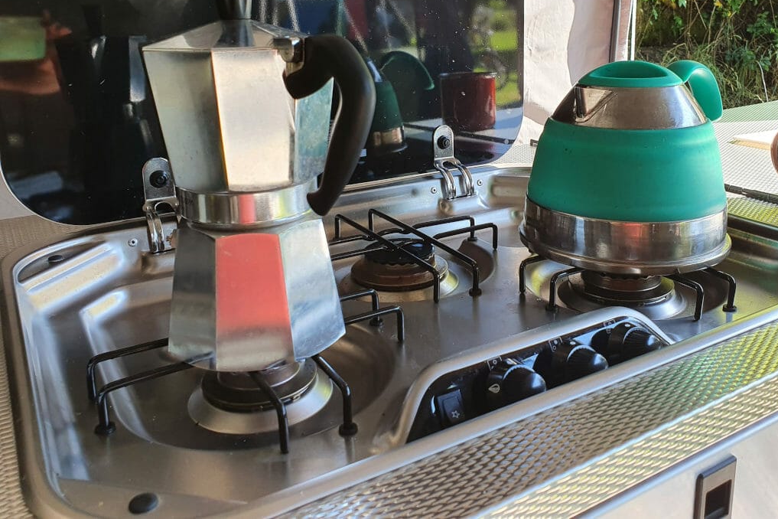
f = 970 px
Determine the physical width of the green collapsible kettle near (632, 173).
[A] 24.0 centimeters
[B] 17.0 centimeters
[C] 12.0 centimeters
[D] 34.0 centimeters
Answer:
B
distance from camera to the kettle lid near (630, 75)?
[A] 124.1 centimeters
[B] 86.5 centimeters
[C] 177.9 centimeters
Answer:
B
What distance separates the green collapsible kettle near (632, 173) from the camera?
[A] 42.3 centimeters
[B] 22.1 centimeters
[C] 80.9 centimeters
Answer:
C
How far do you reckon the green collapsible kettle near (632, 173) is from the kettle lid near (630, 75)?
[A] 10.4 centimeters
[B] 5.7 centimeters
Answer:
A
